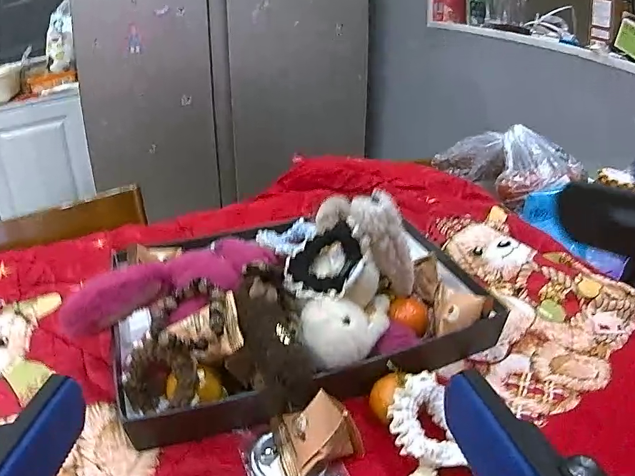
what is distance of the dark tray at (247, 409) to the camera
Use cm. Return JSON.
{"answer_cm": 27.6}
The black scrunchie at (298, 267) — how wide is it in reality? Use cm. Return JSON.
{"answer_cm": 5.2}
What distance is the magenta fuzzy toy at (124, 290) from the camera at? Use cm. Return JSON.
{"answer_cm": 31.4}
